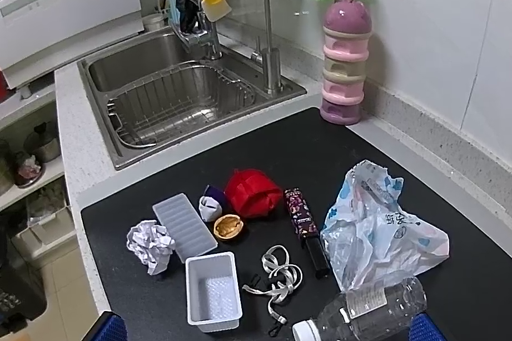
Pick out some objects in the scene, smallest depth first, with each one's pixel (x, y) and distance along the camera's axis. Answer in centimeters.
- white plastic bag: [367, 238], 34.5 cm
- white plastic container: [214, 302], 36.6 cm
- crumpled white paper: [149, 240], 37.1 cm
- white cable: [288, 276], 37.9 cm
- red cloth: [251, 194], 40.8 cm
- white plastic container: [30, 242], 132.1 cm

